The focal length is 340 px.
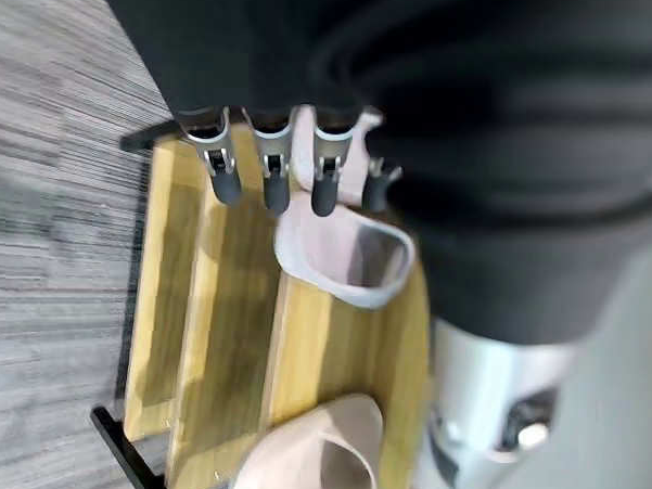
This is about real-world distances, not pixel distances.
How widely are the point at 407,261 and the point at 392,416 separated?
24.9 cm

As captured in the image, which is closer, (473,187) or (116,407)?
(473,187)

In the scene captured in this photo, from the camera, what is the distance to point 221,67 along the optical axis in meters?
0.077

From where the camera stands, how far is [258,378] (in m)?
0.560

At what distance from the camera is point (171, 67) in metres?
0.077

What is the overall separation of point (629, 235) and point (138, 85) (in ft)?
2.513

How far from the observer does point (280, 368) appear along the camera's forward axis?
35.1 cm

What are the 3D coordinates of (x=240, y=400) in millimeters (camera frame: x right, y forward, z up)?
(-139, 539, -255)

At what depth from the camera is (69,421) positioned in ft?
2.027

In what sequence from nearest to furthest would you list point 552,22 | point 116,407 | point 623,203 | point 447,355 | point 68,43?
point 552,22 < point 623,203 < point 447,355 < point 68,43 < point 116,407

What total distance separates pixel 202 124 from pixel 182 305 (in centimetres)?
59.1

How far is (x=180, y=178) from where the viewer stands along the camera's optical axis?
2.009 ft

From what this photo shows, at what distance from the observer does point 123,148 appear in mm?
638

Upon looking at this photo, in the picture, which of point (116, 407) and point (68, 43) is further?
point (116, 407)

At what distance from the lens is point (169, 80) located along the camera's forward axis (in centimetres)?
8.1

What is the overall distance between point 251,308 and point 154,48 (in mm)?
496

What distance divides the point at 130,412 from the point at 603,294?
0.717 m

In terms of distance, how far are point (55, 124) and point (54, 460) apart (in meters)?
0.598

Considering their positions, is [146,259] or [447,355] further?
[146,259]

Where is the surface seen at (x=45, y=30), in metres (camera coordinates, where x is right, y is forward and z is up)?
(-0.432, 0.538, 0.328)

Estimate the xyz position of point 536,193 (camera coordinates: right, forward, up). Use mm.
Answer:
(41, 67, 10)

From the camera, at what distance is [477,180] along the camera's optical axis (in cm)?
7.0

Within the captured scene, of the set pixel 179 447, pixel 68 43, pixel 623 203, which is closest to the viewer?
pixel 623 203
